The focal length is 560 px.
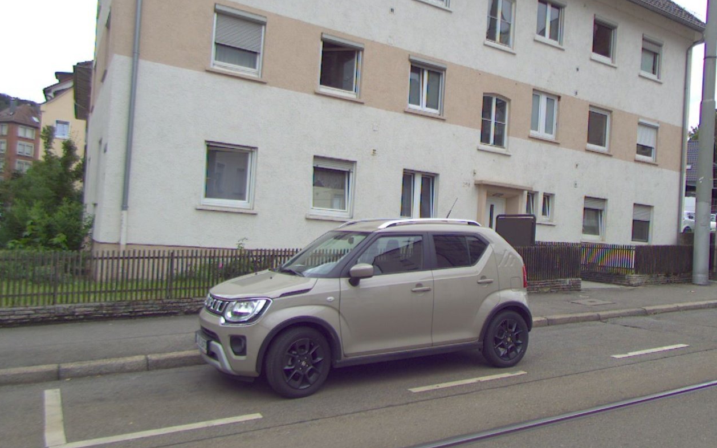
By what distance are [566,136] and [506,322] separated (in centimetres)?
1307

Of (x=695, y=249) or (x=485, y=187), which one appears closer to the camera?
(x=695, y=249)

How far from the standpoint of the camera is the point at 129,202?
11.7 m

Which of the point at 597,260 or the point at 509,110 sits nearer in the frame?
the point at 597,260

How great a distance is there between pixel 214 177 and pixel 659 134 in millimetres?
16010

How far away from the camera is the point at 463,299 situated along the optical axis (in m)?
5.86

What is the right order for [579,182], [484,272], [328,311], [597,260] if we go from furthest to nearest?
1. [579,182]
2. [597,260]
3. [484,272]
4. [328,311]

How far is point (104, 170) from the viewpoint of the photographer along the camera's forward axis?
11.5 meters

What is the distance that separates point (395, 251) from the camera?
6.57m

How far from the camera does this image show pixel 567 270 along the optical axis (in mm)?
12179

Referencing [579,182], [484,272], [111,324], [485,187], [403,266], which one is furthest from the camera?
[579,182]

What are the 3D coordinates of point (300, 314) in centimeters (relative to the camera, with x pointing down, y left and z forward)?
(77, 51, 502)

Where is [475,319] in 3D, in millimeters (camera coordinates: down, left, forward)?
(979, -1258, 5938)

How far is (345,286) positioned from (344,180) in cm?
913

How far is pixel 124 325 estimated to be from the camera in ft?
24.0

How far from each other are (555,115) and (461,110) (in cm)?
375

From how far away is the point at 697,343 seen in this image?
703 cm

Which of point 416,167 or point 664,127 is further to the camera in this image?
point 664,127

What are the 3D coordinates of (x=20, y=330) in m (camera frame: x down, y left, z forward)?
(1.23, 4.05, 7.02)

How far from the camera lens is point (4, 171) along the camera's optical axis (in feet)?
61.4

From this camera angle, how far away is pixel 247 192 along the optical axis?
1296 centimetres

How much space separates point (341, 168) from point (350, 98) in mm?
1660

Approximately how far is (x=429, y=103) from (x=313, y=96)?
11.5ft
